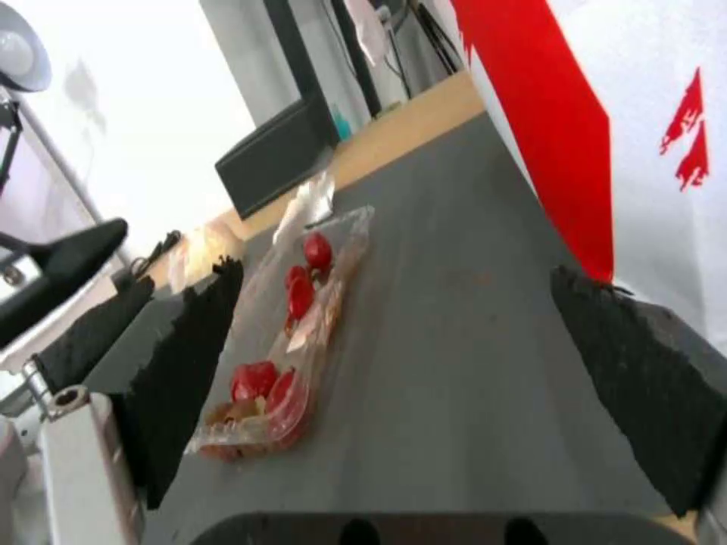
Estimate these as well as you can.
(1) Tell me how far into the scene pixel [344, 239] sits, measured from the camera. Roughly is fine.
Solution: 0.39 metres
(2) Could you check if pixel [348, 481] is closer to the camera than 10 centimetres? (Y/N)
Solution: N
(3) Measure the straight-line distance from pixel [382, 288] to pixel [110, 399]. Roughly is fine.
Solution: 0.26 metres
